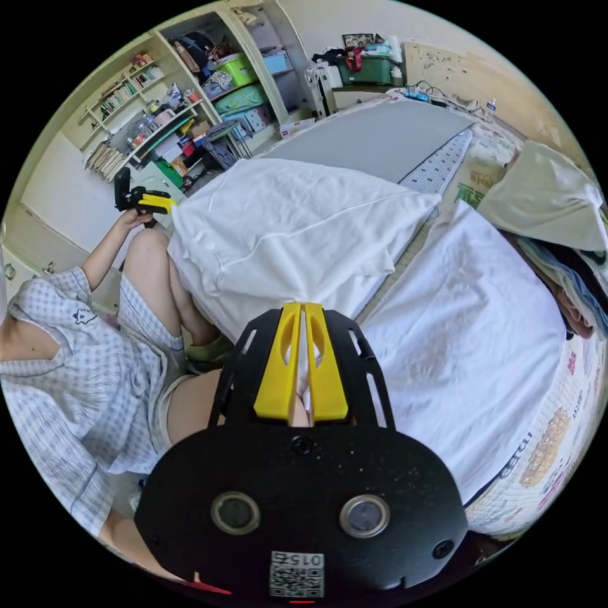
distance camera the spot at pixel (418, 213)
(Unit: centimeters) Round it.
Depth: 28 cm.
Check the photo: how much farther is the spot at pixel (187, 221) than the spot at pixel (436, 427)? (Unit: centimeters) Round it.
27 cm, approximately.
Tell me which of the spot at pixel (459, 324) and the spot at pixel (346, 197) is more distant from the lens.
The spot at pixel (346, 197).
I'd like the distance from the camera to the spot at pixel (447, 289). (Unit: centimeters) Round it.
About 21 cm.
In the actual world, the spot at pixel (422, 354) is how far from the spot at pixel (447, 289)? (Unit: centimeters) Round it.
Just about 10 cm.
Depth of the spot at pixel (422, 354) from the viewer? (Unit: centimeters) Round it.
About 20 cm.
